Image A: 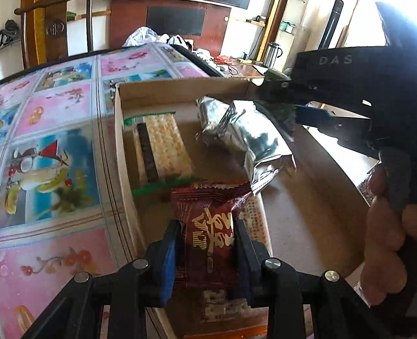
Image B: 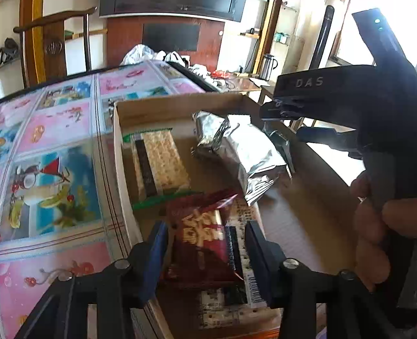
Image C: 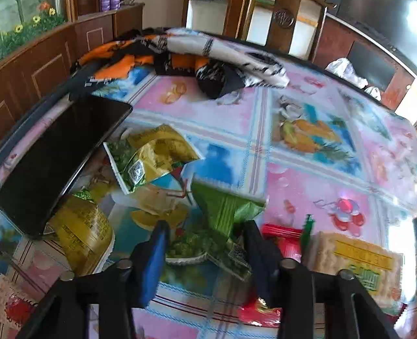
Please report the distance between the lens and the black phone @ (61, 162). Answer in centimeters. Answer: about 13.6 centimetres
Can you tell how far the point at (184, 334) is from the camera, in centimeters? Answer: about 8.8 centimetres
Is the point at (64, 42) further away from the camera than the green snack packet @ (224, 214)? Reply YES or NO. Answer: YES
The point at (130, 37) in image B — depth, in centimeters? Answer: about 119.7 centimetres
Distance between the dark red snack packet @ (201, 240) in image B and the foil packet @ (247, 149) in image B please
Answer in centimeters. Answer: about 9.5 centimetres
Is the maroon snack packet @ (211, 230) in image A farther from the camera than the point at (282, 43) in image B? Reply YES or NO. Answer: NO
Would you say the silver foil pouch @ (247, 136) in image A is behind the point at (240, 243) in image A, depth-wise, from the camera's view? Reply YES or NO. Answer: YES
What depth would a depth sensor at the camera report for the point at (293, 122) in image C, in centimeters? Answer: about 22.6 centimetres
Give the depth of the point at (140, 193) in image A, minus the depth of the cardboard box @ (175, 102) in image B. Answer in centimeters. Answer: -11.8 centimetres
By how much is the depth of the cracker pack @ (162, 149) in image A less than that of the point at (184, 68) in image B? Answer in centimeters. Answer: 33.2 centimetres
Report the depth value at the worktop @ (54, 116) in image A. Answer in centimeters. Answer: about 22.1 centimetres
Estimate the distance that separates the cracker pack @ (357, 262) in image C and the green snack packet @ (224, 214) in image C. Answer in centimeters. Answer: about 10.4 centimetres
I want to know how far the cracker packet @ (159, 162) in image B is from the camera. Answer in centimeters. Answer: about 18.9 centimetres
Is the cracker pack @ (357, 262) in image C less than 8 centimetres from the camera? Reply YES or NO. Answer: NO
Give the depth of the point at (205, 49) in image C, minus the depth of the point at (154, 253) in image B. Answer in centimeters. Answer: 14.2 centimetres
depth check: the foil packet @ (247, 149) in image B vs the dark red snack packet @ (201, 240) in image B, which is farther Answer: the foil packet
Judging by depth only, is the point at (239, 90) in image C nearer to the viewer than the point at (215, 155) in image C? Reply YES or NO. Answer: NO
